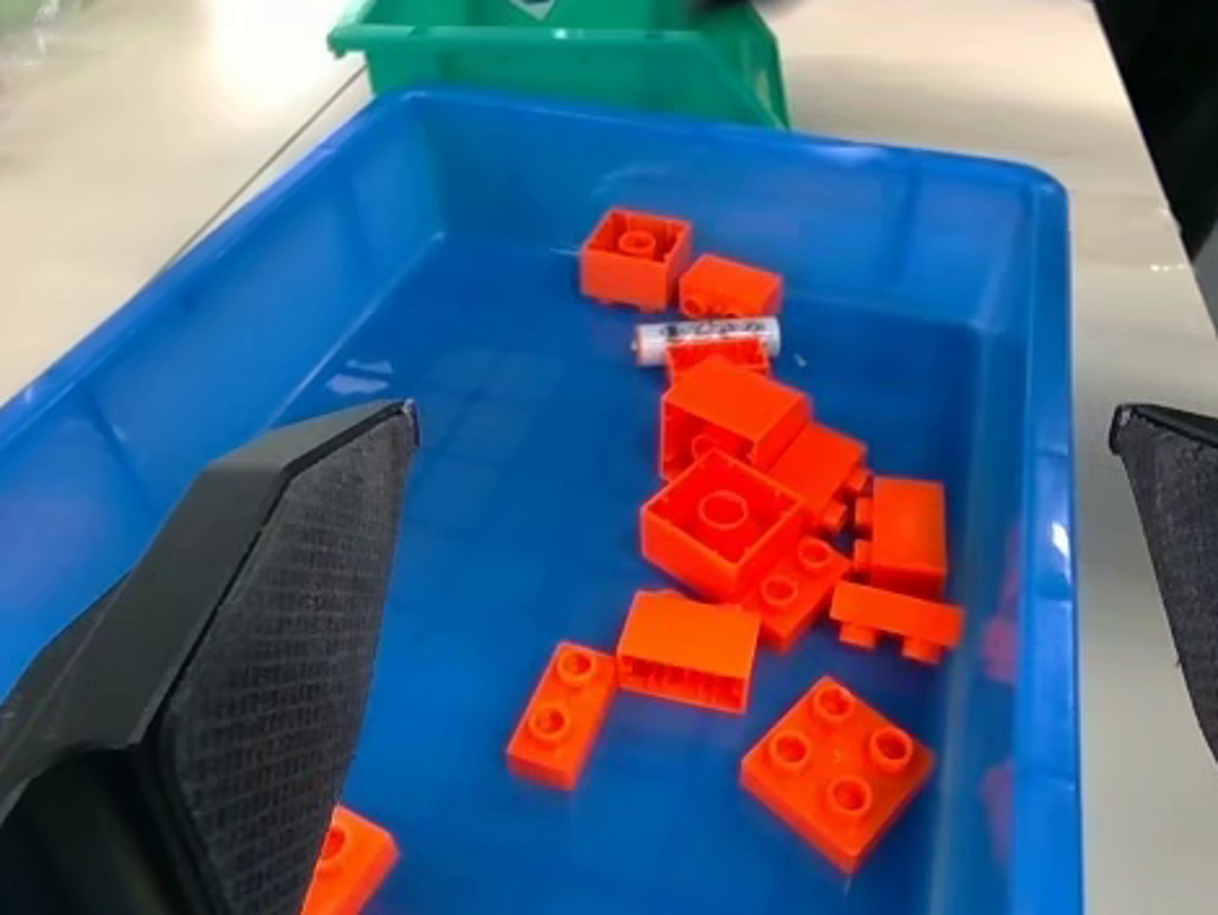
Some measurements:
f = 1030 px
Not the length, the width: how wide is the orange brick near x=838, y=771?
Approx. 2.9cm
Distance between the orange brick near x=838, y=771 and the battery near x=654, y=340 please
Approx. 14.5cm
Tell me the distance from the viewpoint to the battery near x=654, y=340.
Approx. 31.4cm
